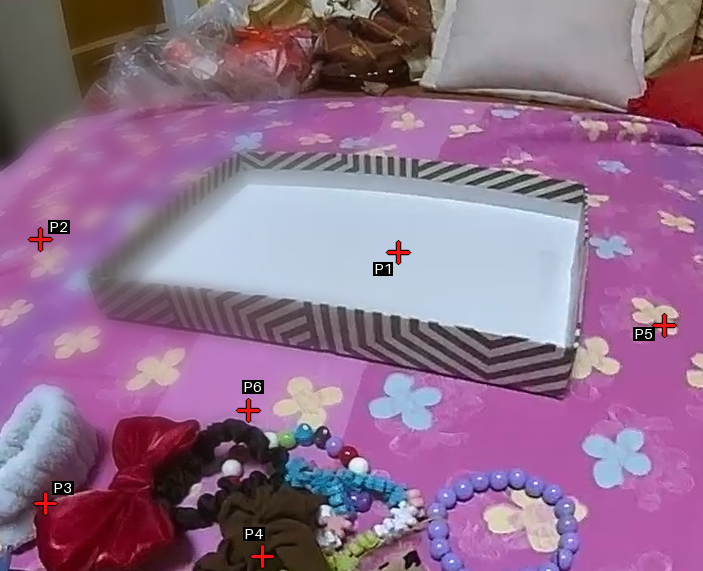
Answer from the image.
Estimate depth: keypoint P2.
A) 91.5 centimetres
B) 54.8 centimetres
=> B) 54.8 centimetres
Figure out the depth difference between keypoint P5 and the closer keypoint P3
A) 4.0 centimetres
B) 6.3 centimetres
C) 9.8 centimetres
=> C) 9.8 centimetres
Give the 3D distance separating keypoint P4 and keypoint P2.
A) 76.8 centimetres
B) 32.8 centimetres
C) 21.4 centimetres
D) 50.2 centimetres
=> D) 50.2 centimetres
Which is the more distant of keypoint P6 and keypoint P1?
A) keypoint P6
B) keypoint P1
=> B) keypoint P1
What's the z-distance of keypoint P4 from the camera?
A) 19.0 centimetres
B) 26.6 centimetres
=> A) 19.0 centimetres
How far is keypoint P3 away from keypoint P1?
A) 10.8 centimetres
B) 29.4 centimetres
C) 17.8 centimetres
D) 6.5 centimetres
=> B) 29.4 centimetres
